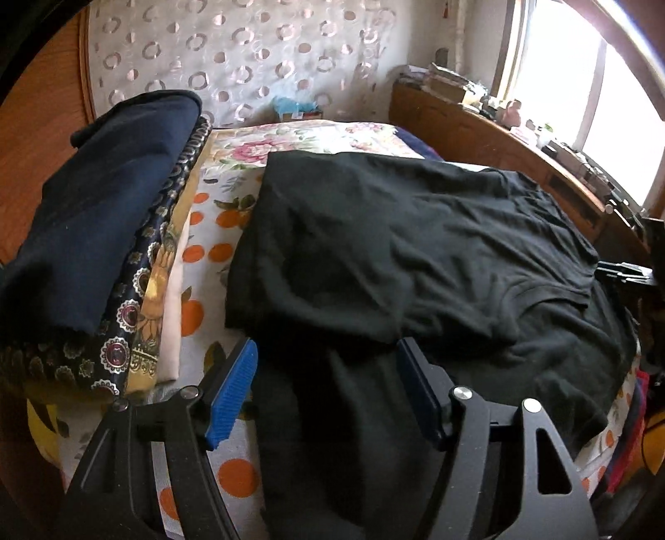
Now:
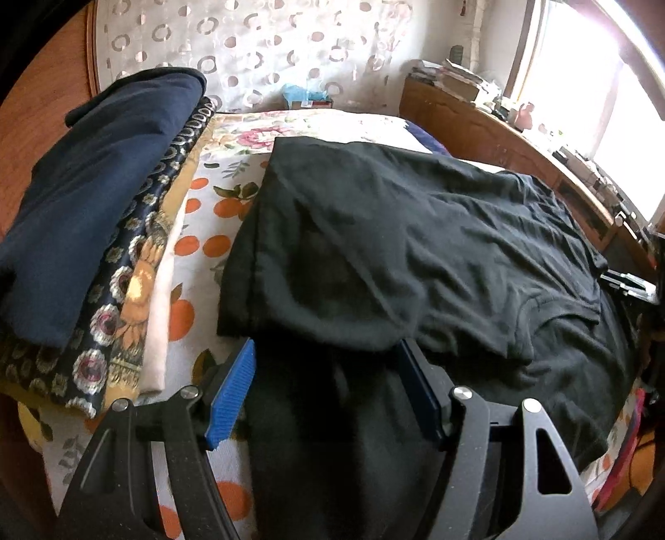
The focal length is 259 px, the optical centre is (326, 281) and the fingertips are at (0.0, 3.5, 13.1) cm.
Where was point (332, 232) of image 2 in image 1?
[323, 235]
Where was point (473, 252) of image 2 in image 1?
[455, 246]
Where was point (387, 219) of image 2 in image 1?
[373, 221]
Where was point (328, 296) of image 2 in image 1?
[321, 289]
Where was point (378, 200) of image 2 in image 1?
[364, 204]
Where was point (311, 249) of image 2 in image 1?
[305, 251]
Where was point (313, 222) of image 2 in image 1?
[306, 227]
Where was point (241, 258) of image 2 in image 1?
[243, 262]
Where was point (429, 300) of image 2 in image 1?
[414, 290]
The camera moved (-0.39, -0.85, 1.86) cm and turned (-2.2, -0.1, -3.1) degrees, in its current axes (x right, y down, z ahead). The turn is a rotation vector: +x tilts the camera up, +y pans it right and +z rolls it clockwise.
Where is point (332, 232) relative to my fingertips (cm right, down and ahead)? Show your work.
Match in image 1: (323, 235)
Lens distortion: small
Without the rotation = (323, 235) rotated by (2.2, 0.1, 3.1) degrees = (326, 225)
Disparity in y = 225 - 232 = -7 px, too small to triangulate
Depth ≈ 14.6 cm
Right of the camera = (x - centre x) × depth / focal length = (332 - 326) × 14.6 / 259 = 0.3 cm
Down from the camera = (y - centre y) × depth / focal length = (232 - 281) × 14.6 / 259 = -2.8 cm
Offset = (right, down, depth) - fingertips = (0.3, -2.8, 14.6) - (0.0, 3.5, 13.1) = (0.3, -6.3, 1.5) cm
Would the fingertips close on that exact spot? no
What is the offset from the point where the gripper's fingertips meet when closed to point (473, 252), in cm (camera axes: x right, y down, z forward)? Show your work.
Match in image 1: (455, 246)
Lens distortion: too large to triangulate
Depth ≈ 17.1 cm
Right of the camera ≈ 11.0 cm
Down from the camera ≈ -2.2 cm
Offset = (right, down, depth) - fingertips = (11.0, -2.2, 17.1) - (0.0, 3.5, 13.1) = (11.0, -5.7, 4.0) cm
Would the fingertips close on that exact spot? no
